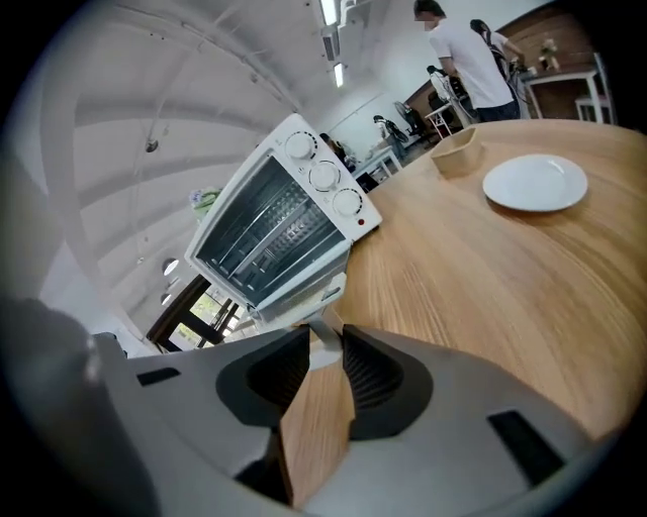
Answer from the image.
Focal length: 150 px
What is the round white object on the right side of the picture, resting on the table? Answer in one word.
Plate
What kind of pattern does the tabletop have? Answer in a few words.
Light brown wood grain
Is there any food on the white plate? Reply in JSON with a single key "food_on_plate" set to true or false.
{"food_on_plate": false}
Find the distance between the oven located at (x=272, y=227) and the camera. Answer in cm. Just the number.
32.5
What's the distance to pixel (x=342, y=132) from the camera position (cm)? Just the number.
469.7
